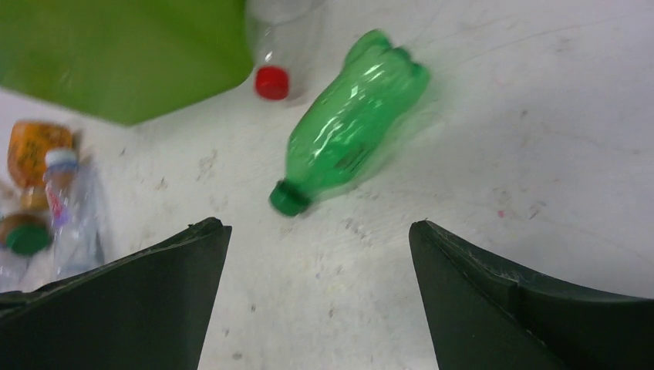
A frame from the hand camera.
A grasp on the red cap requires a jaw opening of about 3.0cm.
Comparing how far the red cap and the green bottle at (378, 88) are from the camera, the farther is the red cap.
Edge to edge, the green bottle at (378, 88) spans 5.8cm.
